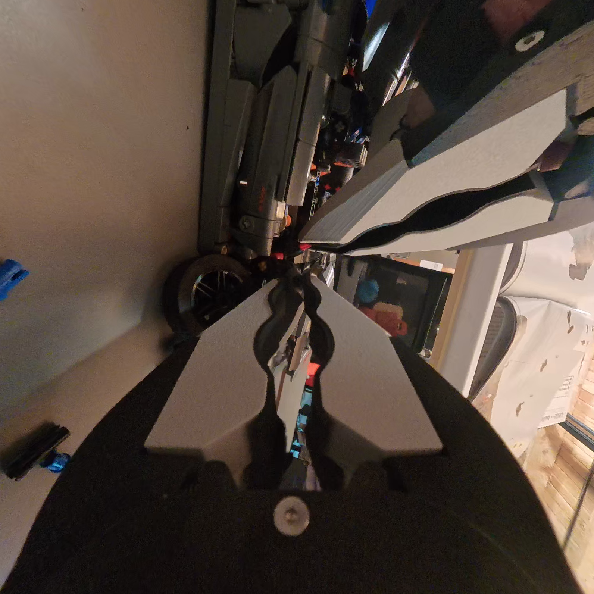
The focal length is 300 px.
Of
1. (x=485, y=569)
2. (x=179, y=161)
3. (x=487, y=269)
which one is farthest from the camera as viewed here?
(x=487, y=269)

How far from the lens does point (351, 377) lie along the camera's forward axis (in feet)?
0.260

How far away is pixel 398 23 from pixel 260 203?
86mm

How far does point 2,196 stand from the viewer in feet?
0.231

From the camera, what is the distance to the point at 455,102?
0.294 feet

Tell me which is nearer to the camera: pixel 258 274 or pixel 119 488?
pixel 119 488

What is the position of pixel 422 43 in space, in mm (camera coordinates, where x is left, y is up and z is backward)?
(-41, 84, -103)

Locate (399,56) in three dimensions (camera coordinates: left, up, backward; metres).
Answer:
(-0.043, 0.099, -0.129)

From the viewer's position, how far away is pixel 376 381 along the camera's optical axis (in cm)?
7.8

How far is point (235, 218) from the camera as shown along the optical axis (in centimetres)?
14.2

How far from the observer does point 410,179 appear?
0.105 metres

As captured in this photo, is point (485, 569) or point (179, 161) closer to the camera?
point (485, 569)

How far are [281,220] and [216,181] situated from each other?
3.2cm

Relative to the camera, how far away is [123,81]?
9.3 cm

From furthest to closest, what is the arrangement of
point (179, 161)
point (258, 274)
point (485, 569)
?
point (258, 274), point (179, 161), point (485, 569)

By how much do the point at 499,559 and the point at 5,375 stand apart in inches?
4.50

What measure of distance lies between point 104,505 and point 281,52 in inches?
5.92

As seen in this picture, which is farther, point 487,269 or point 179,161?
point 487,269

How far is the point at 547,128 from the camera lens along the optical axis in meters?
0.090

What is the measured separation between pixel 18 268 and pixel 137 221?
4.3cm

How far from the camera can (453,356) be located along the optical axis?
0.267 metres

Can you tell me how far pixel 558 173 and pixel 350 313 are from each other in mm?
95

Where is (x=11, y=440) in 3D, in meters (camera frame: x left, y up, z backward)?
(0.081, -0.041, -0.083)
